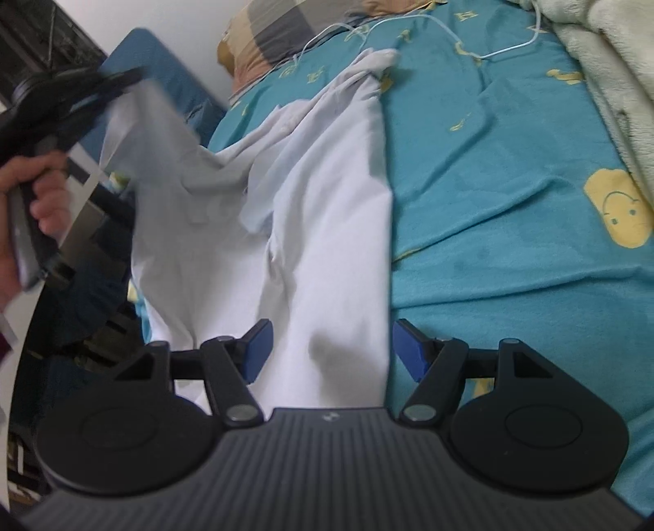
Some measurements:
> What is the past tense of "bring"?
The past tense of "bring" is "brought".
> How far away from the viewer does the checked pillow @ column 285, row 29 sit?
71.2 centimetres
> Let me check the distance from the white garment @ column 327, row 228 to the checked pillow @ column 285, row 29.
81.5 centimetres
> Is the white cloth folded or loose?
Loose and partly lifted
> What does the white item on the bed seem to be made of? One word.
Fabric
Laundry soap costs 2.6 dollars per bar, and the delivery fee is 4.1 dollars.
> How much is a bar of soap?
A bar of laundry soap costs 2.6 dollars.
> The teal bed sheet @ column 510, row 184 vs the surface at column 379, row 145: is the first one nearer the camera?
yes
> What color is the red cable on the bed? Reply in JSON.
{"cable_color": "white", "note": "the cable is not red"}
